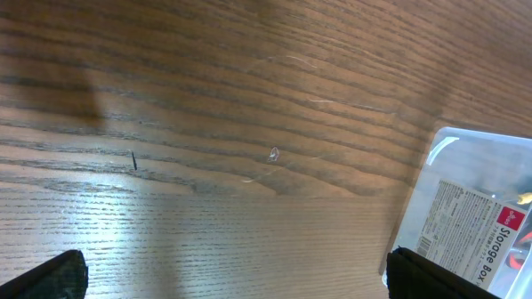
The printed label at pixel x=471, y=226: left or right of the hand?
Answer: right
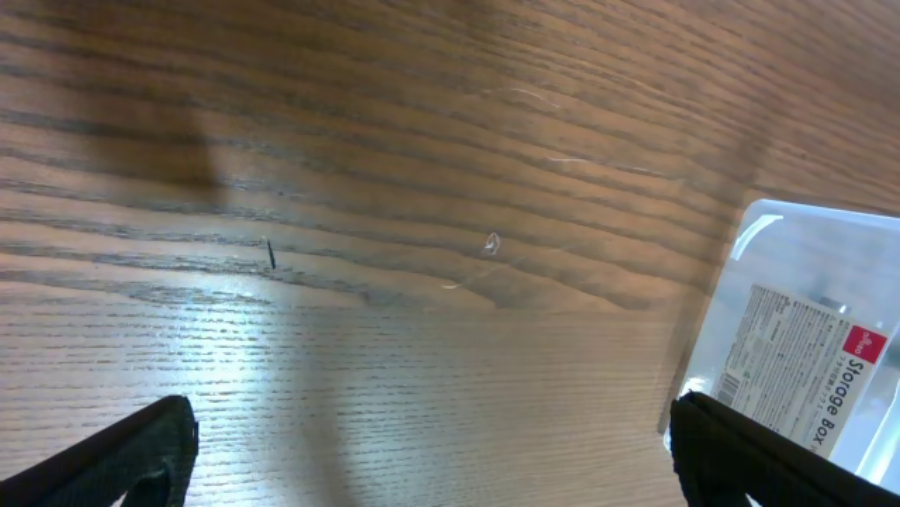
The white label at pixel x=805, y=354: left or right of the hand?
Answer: right
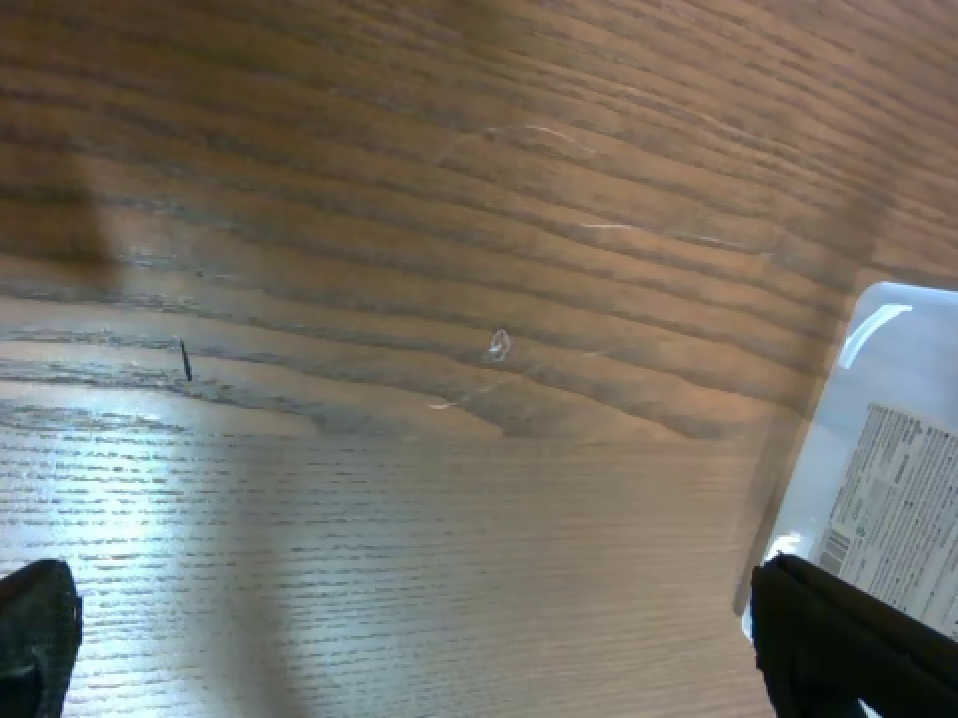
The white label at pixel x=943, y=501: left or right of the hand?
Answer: right
